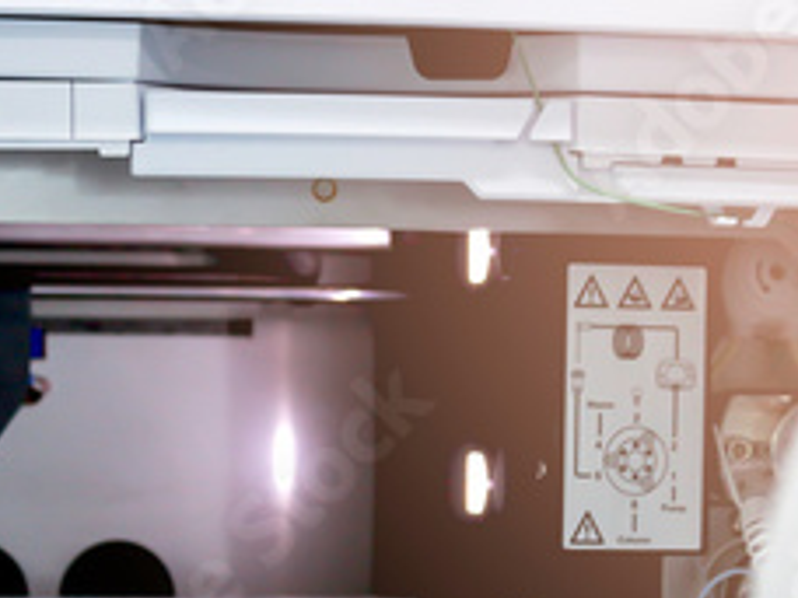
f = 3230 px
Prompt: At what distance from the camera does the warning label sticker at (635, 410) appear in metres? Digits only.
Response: 0.716

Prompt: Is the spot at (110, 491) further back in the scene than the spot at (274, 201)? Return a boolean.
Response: True

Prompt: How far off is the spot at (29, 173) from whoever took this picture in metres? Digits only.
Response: 0.655

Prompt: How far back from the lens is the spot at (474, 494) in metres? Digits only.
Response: 0.754

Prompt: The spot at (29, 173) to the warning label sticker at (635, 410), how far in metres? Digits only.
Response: 0.150

